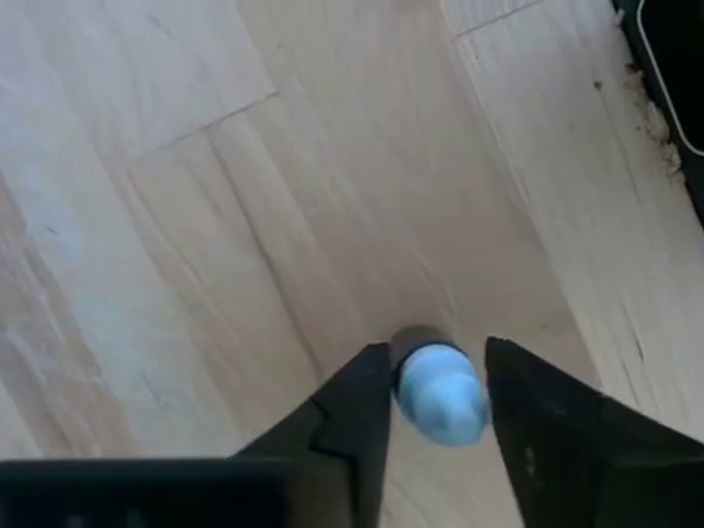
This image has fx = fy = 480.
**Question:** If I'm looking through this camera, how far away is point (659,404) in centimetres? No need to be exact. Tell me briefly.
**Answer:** 13 centimeters or so.

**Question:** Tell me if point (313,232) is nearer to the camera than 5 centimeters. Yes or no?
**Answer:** no

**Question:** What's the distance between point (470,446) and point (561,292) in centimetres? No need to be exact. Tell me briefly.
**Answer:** Looks like 5 centimeters.

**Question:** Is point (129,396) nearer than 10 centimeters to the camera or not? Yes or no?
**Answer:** no

